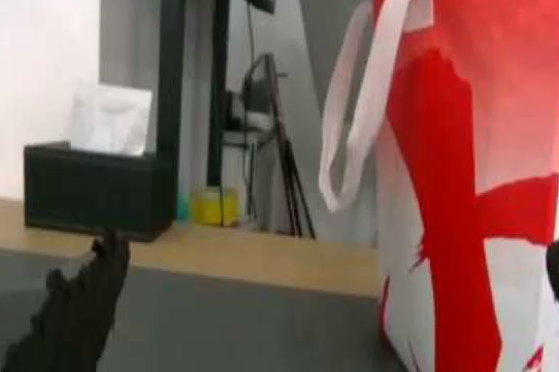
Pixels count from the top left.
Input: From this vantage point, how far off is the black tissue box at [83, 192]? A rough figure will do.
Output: about 76 centimeters
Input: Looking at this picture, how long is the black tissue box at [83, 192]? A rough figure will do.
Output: about 23 centimeters
